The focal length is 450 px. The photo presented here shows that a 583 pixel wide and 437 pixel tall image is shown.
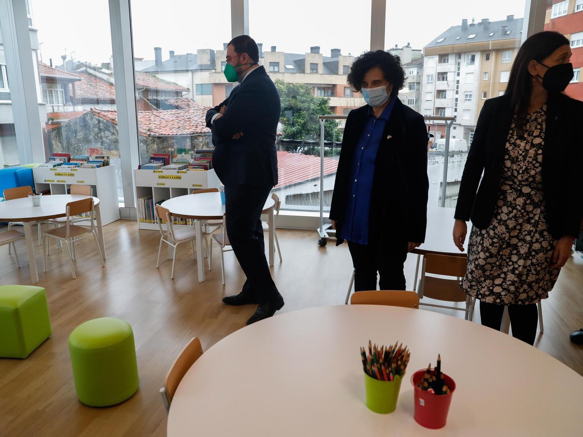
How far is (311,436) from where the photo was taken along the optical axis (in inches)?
44.9

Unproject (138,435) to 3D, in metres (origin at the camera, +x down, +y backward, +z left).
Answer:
(1.09, -2.23, 0.76)

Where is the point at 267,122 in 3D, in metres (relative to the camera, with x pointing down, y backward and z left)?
(-0.67, -3.12, 0.17)

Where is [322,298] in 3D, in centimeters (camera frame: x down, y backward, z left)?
(69, -387, -27)

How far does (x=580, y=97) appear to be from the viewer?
517cm

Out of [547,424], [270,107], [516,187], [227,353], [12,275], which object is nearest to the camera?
[547,424]

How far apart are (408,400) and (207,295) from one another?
2841 millimetres

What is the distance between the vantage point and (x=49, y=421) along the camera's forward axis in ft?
7.64

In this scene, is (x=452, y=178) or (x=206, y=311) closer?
(x=206, y=311)

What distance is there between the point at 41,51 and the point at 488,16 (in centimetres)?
596

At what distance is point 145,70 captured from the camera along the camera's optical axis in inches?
243

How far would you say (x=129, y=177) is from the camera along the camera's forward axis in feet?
21.2

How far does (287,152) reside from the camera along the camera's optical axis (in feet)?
20.3

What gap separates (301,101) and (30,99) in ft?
12.9

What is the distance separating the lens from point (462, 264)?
262cm

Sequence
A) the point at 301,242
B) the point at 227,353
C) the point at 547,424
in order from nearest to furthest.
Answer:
the point at 547,424 < the point at 227,353 < the point at 301,242

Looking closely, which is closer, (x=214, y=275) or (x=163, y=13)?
(x=214, y=275)

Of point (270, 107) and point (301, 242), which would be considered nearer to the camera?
point (270, 107)

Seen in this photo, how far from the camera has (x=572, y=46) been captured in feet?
15.6

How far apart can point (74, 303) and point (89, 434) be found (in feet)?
5.80

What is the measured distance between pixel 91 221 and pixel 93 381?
2723 mm

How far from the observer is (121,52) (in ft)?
19.9

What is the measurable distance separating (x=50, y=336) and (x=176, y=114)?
3.86m
